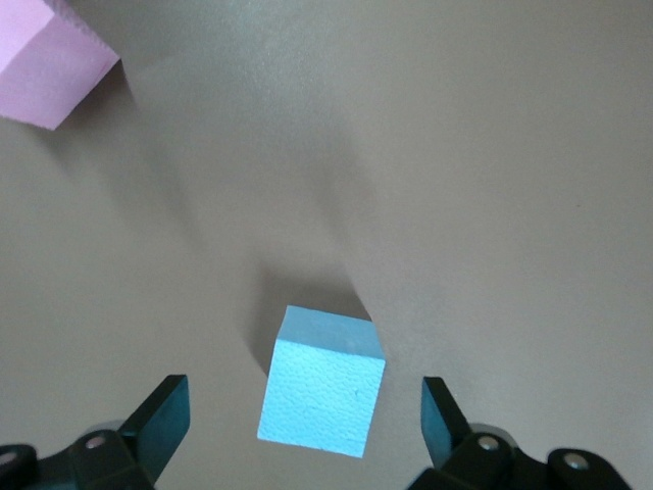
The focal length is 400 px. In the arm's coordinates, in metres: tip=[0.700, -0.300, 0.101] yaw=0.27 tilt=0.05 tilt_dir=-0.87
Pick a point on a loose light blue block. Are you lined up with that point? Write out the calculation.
Loose light blue block: at (321, 392)
Spot straight below the gripper: (308, 356)
Gap right in the image ≈ 0.006 m
Gap up in the image ≈ -0.022 m
Image right, in the arm's axes = (cos(yaw), sin(yaw)) = (cos(0.27), sin(0.27)) = (0.964, 0.267)
Image up, in the arm's axes = (-sin(yaw), cos(yaw)) = (-0.267, 0.964)
Move = gap right · image right + gap up · image up = 0.006 · (0.964, 0.267) + (-0.022) · (-0.267, 0.964) = (0.012, -0.020) m
Target = tip + move = (0.700, -0.300) + (0.012, -0.020) = (0.712, -0.320) m
Distance to move = √(0.012² + (-0.020)²) = 0.023 m
Lined up (within 0.02 m)? 0.023 ≥ 0.02, so no
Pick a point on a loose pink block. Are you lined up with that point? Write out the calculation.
Loose pink block: at (46, 61)
Spot straight below the gripper: (308, 356)
Gap right in the image ≈ -0.132 m
Gap up in the image ≈ 0.155 m
Image right, in the arm's axes = (cos(yaw), sin(yaw)) = (cos(0.27), sin(0.27)) = (0.964, 0.267)
Image up, in the arm's axes = (-sin(yaw), cos(yaw)) = (-0.267, 0.964)
Move = gap right · image right + gap up · image up = -0.132 · (0.964, 0.267) + 0.155 · (-0.267, 0.964) = (-0.169, 0.114) m
Target = tip + move = (0.700, -0.300) + (-0.169, 0.114) = (0.531, -0.186) m
Distance to move = √((-0.169)² + 0.114²) = 0.204 m
Lined up (within 0.02 m)? 0.204 ≥ 0.02, so no
